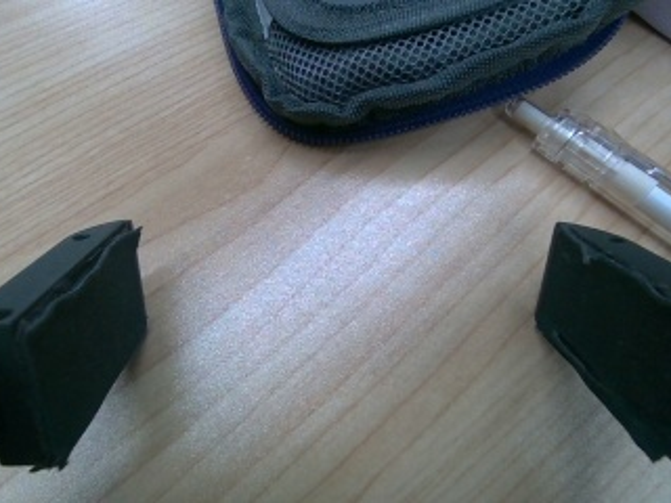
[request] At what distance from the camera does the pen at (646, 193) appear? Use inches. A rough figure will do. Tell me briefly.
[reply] The pen at (646, 193) is at a depth of 4 in.
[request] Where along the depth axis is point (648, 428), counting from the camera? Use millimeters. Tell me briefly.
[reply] Seen from the camera, point (648, 428) lies at a depth of 65 mm.
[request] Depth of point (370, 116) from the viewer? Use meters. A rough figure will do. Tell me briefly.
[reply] The estimated depth of point (370, 116) from the camera is 0.11 m.
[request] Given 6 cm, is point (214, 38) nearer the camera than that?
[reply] No
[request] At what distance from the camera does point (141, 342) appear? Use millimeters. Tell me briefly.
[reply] The distance from the camera to point (141, 342) is 94 mm.
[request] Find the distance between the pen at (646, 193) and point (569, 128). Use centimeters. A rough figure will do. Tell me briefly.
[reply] The Euclidean distance from the pen at (646, 193) to point (569, 128) measures 2 cm.
